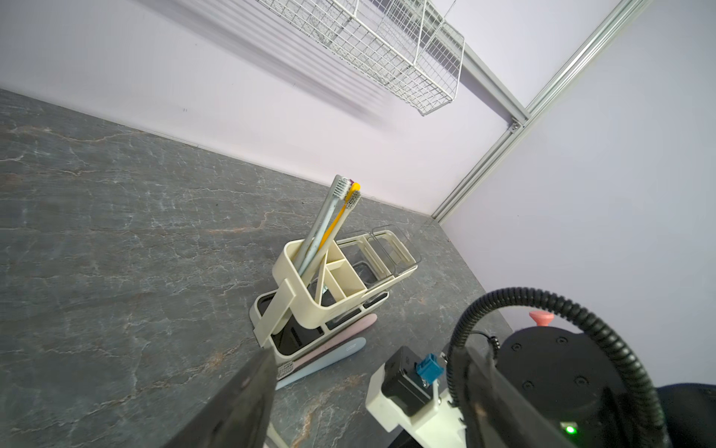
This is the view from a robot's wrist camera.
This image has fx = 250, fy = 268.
1. What is the distance between the camera and the point at x=400, y=108? Answer in m. Just the number.
0.608
2. Which object lies further away from the lens, the point at x=561, y=217 or the point at x=79, y=21?
point at x=561, y=217
3. Estimate the distance from the camera to the point at x=488, y=104. Answer in m. Just the number.
0.692
